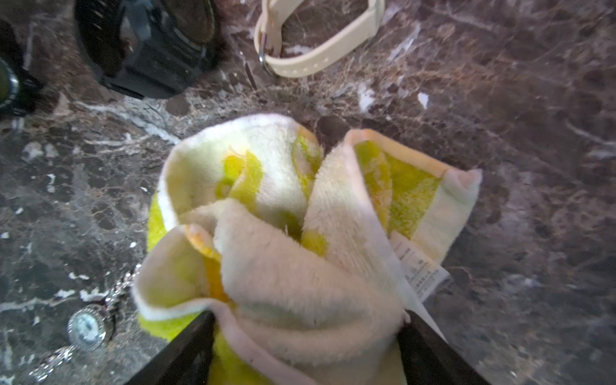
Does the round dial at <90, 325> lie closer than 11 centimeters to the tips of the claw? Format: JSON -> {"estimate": false}
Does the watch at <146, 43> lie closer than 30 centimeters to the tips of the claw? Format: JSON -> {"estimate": true}
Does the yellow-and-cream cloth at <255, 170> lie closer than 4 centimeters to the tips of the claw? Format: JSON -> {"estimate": false}
